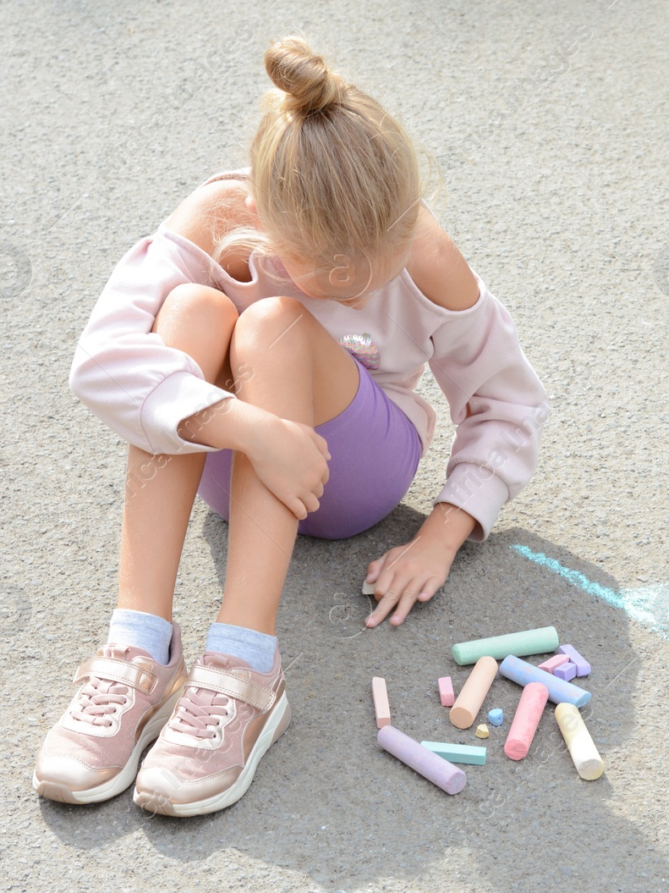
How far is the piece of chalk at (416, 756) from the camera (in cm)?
200.2
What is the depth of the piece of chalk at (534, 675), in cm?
218.4
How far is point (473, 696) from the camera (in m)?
2.137
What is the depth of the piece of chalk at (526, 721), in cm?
208.8
